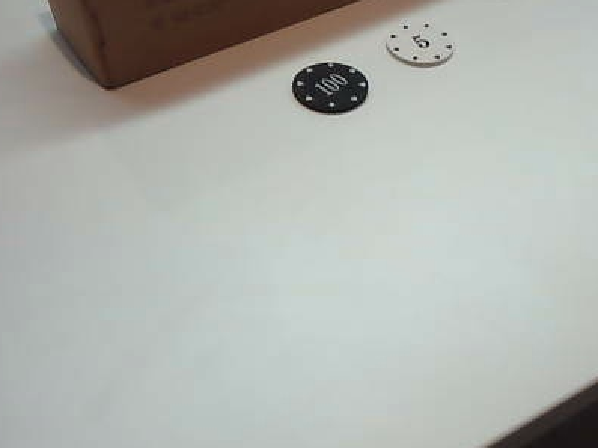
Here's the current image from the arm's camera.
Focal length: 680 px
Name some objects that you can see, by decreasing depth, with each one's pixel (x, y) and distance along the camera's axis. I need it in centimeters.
1. white poker chip: [427, 44], 38.2 cm
2. black poker chip: [321, 88], 34.9 cm

